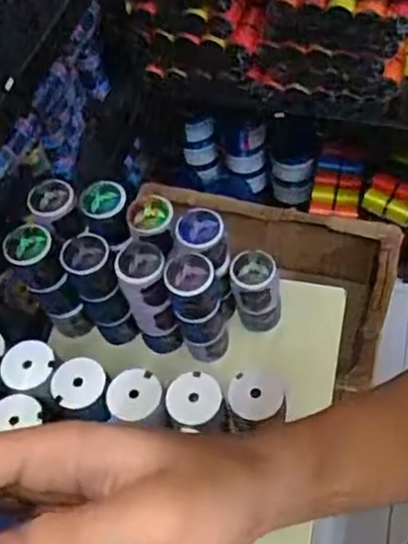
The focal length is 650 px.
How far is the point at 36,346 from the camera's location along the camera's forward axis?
2.281 ft

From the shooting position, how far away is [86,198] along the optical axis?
807 millimetres

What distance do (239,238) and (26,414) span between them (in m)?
0.83

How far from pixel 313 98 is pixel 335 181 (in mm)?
351

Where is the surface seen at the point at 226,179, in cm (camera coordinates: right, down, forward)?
(6.7, -26.0, 182.1)

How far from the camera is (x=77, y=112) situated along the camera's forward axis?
1.36 metres

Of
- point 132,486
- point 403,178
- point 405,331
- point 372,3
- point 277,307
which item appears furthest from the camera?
point 405,331

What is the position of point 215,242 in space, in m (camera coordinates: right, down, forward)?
(0.015, -0.033, 0.745)

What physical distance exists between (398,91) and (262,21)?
1.013 feet

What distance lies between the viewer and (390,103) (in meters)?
1.34

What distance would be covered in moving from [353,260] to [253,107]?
0.40 metres

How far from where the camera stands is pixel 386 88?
128.6 centimetres

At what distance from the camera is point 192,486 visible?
0.23m

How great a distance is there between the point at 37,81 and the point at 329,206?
756 mm

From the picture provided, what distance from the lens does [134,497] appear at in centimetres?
21.7

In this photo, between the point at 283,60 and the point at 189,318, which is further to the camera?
the point at 283,60

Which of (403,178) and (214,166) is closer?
(403,178)

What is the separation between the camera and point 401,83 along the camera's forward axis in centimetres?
127.0

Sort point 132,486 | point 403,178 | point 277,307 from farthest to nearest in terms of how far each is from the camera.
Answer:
point 403,178
point 277,307
point 132,486

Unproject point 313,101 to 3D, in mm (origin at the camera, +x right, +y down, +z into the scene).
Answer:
(231, -357, 1352)

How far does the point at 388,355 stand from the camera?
179.3cm

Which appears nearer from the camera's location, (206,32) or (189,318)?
(189,318)

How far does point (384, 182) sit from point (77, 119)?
731 millimetres
